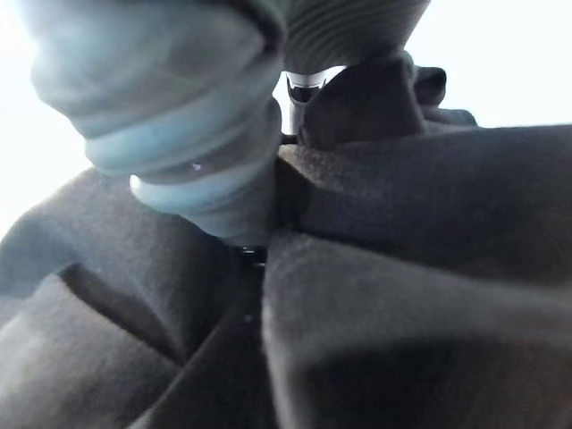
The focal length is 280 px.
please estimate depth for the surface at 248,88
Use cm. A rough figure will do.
The camera sees the surface at 248,88 at a depth of 7 cm.

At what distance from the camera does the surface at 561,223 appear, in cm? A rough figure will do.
Looking through the camera, the surface at 561,223 is about 7 cm away.

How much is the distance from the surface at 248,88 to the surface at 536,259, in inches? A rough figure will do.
The 3D distance between the surface at 248,88 and the surface at 536,259 comes to 3 in.

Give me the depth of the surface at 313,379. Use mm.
Relative to the camera, the surface at 313,379 sits at a depth of 67 mm.

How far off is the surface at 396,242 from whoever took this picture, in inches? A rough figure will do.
The distance between the lens and the surface at 396,242 is 3 in.

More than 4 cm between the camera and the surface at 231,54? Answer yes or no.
Yes

